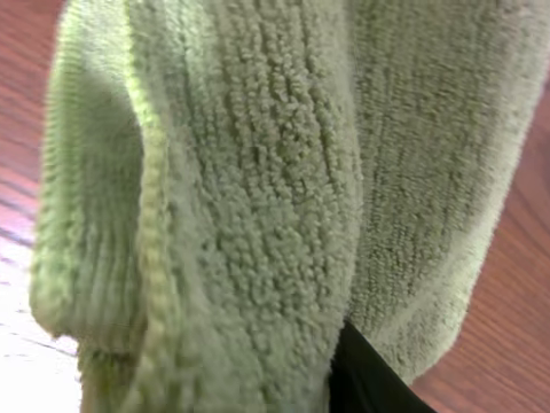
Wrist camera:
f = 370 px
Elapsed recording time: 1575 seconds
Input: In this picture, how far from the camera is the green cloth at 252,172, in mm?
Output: About 79 mm
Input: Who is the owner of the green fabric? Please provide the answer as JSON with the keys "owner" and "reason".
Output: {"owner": null, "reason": "The owner cannot be determined from the photo."}
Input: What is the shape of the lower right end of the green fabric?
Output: The lower right end of the green fabric is rounded.
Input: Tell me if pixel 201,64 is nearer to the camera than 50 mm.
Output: No
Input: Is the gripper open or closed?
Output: It cannot be determined whether the gripper is open or closed, as only a small dark part is visible at the bottom edge and the fabric hides the rest.
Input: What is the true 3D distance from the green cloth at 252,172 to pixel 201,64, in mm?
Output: About 26 mm
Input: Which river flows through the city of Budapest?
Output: The Danube
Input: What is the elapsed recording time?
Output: The elapsed recording time is 1575 seconds.
